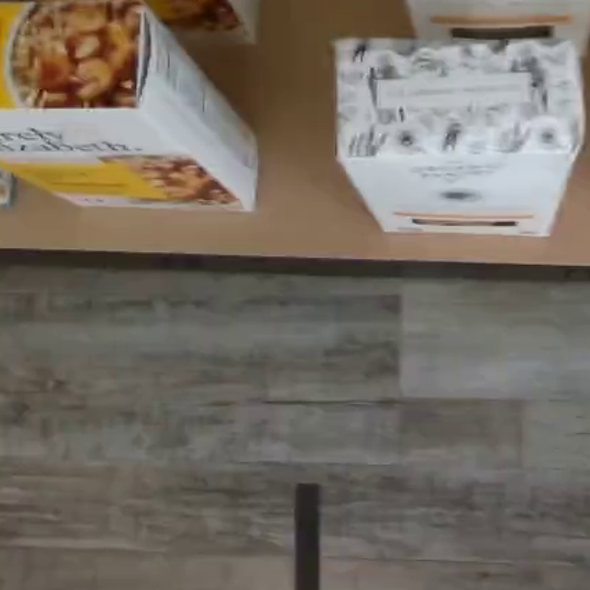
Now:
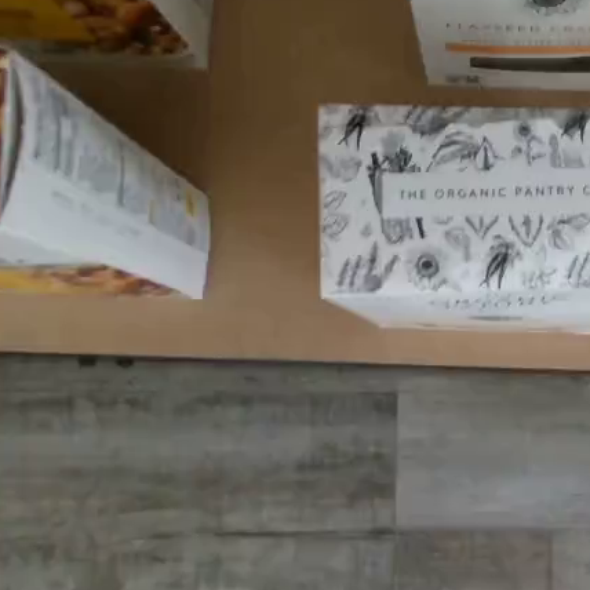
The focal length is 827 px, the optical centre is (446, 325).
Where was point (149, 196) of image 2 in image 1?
[220, 120]
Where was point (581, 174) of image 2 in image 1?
[503, 77]
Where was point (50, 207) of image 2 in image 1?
[164, 107]
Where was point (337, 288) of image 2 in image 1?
[348, 154]
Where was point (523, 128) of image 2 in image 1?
[466, 50]
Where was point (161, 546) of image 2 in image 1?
[219, 413]
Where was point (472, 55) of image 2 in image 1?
[451, 26]
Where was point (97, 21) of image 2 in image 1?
[181, 3]
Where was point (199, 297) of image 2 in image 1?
[251, 209]
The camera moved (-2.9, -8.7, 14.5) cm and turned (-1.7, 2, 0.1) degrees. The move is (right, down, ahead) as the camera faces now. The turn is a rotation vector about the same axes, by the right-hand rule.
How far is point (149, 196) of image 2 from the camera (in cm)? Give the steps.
In image 1: (220, 120)
Lens distortion: small
Corrected for the turn = (220, 120) rotated by (1.7, -2, -0.1) degrees = (186, 92)
Parallax in y = 92 - 196 = -104 px
Pixels from centre = 92 - 325 = -233 px
Depth = (focal length * move down - pixels from centre * move ahead) / parallax = (827 * (-8.7) - (-233) * 14.5) / (-104) = (-7194.9 - (-3378.5)) / (-104) = -3816.4 / (-104) = 36.7 cm
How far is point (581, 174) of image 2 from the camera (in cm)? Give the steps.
In image 1: (503, 77)
Lens distortion: small
Corrected for the turn = (503, 77) rotated by (1.7, -2, -0.1) degrees = (474, 50)
Parallax in y = 50 - 174 = -124 px
Pixels from centre = 50 - 325 = -275 px
Depth = (focal length * move down - pixels from centre * move ahead) / parallax = (827 * (-8.7) - (-275) * 14.5) / (-124) = (-7194.9 - (-3987.5)) / (-124) = -3207.4 / (-124) = 25.9 cm
